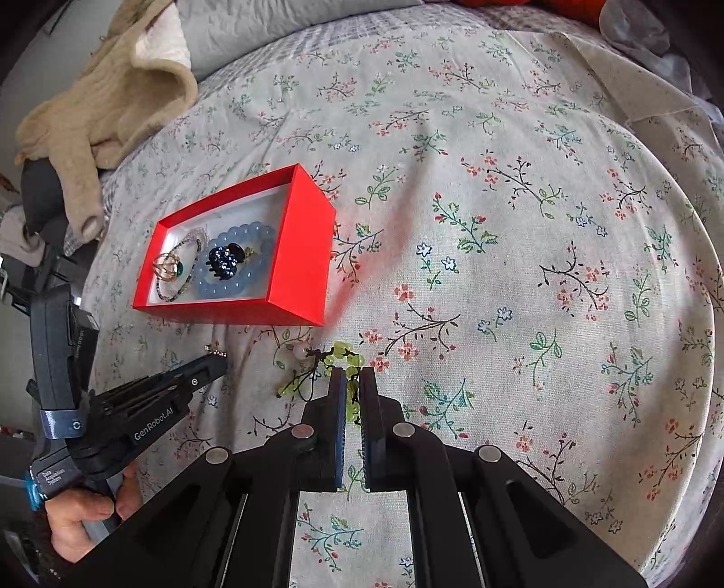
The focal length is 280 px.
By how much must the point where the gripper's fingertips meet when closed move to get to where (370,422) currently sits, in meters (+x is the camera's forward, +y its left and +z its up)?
(-0.047, -0.004, 0.000)

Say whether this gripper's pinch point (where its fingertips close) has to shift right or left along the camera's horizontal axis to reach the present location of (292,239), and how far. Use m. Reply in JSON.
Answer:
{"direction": "left", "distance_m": 0.036}

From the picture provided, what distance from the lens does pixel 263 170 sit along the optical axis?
0.841 ft

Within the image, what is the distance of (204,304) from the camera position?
154 millimetres

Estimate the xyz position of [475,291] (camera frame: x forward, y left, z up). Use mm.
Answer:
(159, -74, 9)

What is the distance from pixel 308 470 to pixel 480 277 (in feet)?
0.472

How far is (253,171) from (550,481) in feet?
1.217

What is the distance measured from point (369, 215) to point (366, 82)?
23.7 cm

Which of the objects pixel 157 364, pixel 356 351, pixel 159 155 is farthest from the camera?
pixel 159 155

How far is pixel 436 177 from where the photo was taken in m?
0.184

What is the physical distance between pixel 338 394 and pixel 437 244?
4.66 inches

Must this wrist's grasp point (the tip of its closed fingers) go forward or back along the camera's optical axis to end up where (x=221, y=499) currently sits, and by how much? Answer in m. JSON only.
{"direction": "back", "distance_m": 0.079}

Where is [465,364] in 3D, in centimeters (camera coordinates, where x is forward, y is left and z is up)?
(14.7, -6.3, -3.3)

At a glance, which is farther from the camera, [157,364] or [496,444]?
[157,364]

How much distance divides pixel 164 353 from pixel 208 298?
13.0 centimetres

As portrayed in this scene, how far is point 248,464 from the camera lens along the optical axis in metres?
0.066

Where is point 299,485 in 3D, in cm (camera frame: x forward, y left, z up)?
(6.3, 1.5, -4.9)

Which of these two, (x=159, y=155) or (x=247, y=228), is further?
(x=159, y=155)

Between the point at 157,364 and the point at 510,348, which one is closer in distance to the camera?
the point at 510,348

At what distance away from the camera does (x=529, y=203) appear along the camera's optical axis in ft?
0.521

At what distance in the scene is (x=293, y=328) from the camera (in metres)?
0.192

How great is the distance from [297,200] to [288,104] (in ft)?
0.933

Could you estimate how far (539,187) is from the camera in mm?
158

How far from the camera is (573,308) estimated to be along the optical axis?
0.431 feet

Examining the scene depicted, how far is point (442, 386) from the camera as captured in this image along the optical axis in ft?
0.483

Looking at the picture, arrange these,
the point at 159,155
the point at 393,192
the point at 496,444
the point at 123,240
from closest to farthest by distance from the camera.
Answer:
1. the point at 496,444
2. the point at 393,192
3. the point at 123,240
4. the point at 159,155

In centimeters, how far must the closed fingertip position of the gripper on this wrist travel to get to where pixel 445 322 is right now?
6.7
